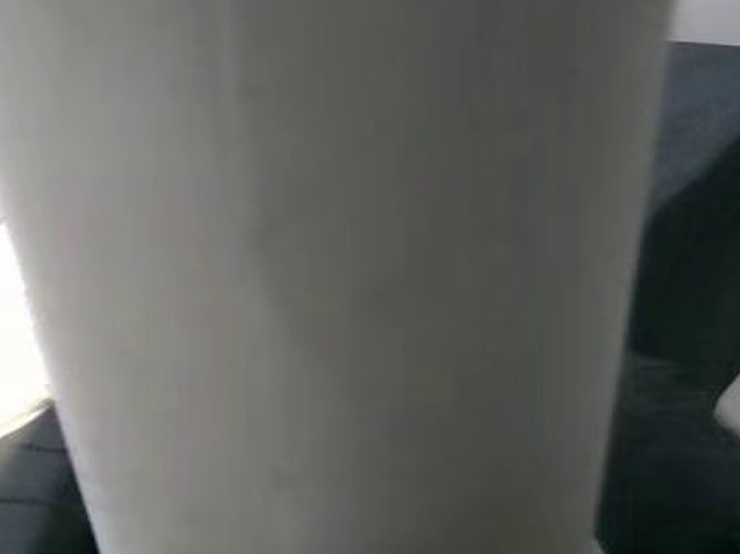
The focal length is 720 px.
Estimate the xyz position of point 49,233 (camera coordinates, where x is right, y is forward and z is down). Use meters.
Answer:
(-0.026, 0.057, -0.004)

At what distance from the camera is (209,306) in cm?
5.5

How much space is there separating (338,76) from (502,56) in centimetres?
1.2

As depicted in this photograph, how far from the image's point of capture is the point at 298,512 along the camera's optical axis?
61 mm

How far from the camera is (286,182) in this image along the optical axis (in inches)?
2.02

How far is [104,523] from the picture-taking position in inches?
2.49

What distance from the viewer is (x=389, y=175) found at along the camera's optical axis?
5.2 centimetres

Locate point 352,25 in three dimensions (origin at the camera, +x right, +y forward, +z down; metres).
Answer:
(-0.001, 0.048, -0.017)

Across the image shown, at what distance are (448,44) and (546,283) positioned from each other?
2.1 cm

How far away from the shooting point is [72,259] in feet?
0.186

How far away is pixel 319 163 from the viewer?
5.1cm

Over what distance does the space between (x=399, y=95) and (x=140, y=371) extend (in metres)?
0.031

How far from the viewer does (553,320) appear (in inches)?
2.37

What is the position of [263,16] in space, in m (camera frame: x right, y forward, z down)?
(-0.007, 0.048, -0.017)

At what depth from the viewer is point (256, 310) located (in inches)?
2.16

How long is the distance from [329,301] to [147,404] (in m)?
0.019

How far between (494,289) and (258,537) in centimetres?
3.0
